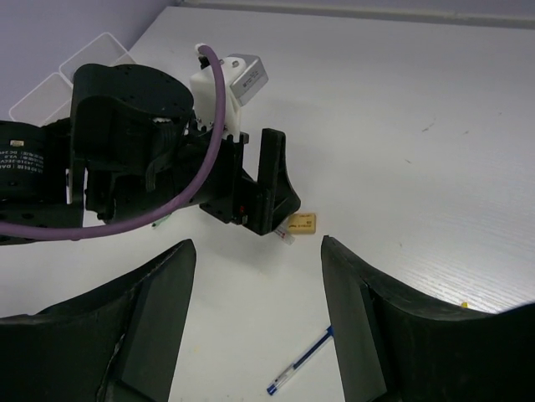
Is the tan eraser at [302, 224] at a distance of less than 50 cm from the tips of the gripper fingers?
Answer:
Yes.
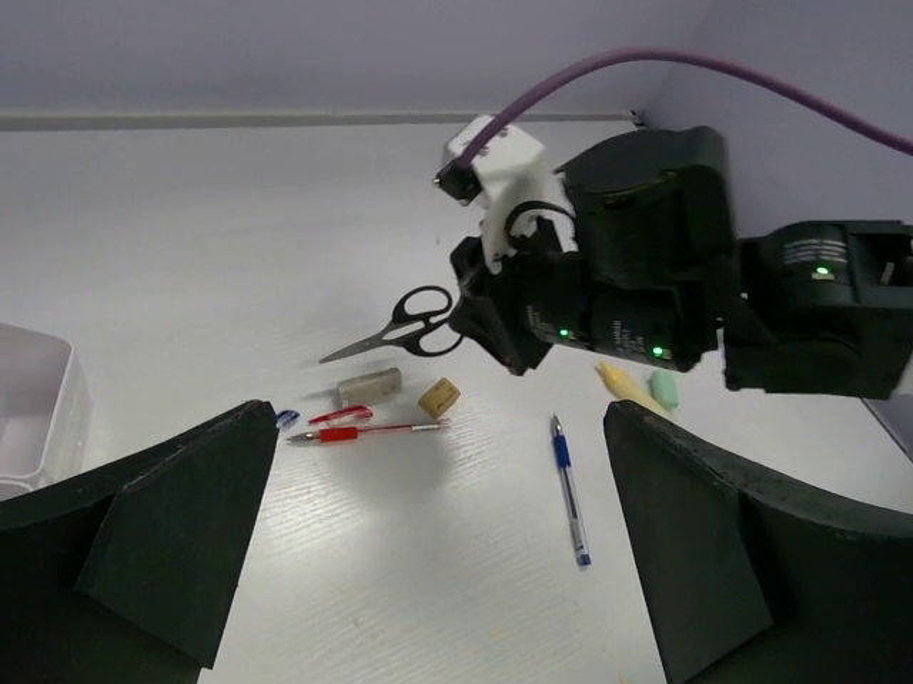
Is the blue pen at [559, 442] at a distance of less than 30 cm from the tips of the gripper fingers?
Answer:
No.
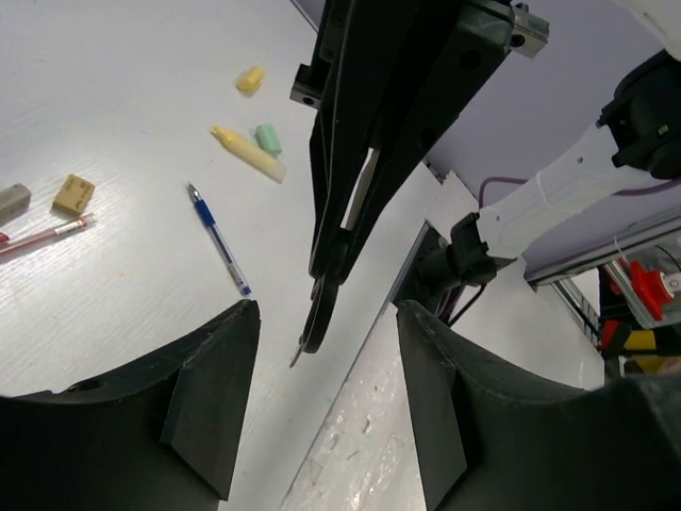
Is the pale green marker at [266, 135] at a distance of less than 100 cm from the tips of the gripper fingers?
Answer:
Yes.
